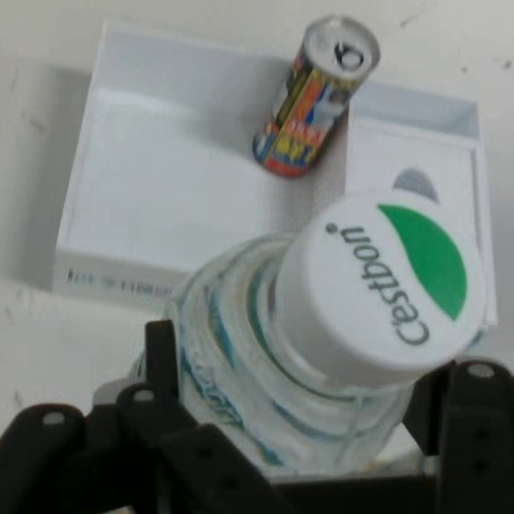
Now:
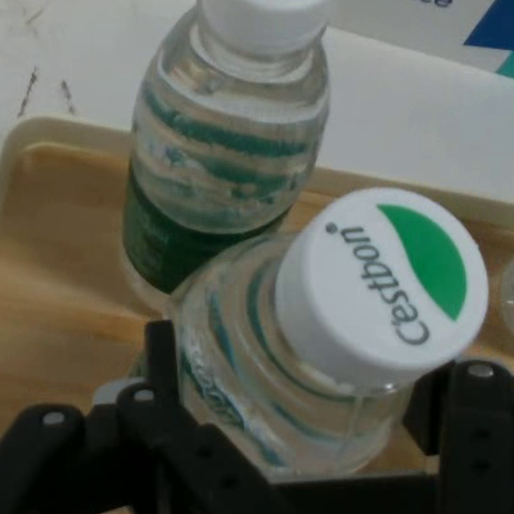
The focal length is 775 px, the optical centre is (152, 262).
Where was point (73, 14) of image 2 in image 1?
[18, 338]
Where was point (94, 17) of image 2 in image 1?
[33, 337]
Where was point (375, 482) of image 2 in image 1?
on the gripper
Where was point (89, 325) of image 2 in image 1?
out of view
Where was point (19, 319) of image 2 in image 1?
out of view
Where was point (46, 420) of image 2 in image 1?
on the gripper
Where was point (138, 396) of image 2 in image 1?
on the gripper
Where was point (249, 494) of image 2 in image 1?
on the gripper
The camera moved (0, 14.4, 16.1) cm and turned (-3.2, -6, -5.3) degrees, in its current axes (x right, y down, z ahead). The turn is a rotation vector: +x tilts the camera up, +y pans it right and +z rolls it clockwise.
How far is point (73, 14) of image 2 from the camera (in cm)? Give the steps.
Match in image 1: (18, 338)
Lens distortion: small
Corrected for the turn = (18, 338) rotated by (3.2, 6, 5.3) degrees = (96, 285)
Parallax in y = 285 - 14 = 271 px
Pixels from centre = 285 - 262 = 23 px
Depth = (focal length · move down - pixels from centre · move ahead) / parallax = (775 · 14.4 - 23 · 16.1) / 271 = (11160 - 370.3) / 271 = 10789.7 / 271 = 39.8 cm
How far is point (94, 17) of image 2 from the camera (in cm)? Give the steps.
Match in image 1: (33, 337)
Lens distortion: small
Corrected for the turn = (33, 337) rotated by (3.2, 6, 5.3) degrees = (111, 286)
Parallax in y = 286 - 17 = 269 px
Pixels from centre = 286 - 262 = 24 px
Depth = (focal length · move down - pixels from centre · move ahead) / parallax = (775 · 14.4 - 24 · 16.1) / 269 = (11160 - 386.4) / 269 = 10773.6 / 269 = 40.1 cm
